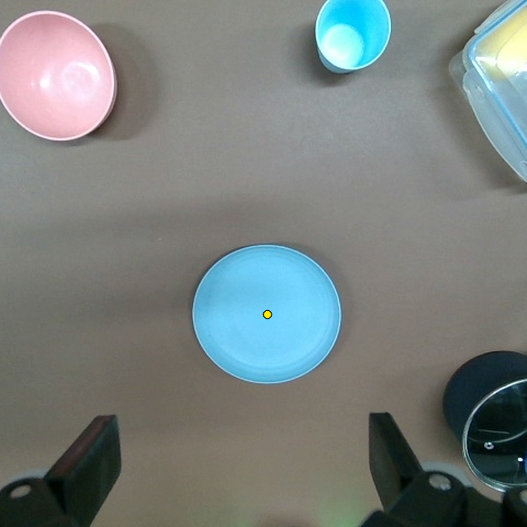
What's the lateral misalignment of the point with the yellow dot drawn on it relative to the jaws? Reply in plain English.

0.006 m to the right, approximately.

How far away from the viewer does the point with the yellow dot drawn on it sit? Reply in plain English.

The camera is 0.593 m from the point with the yellow dot drawn on it.

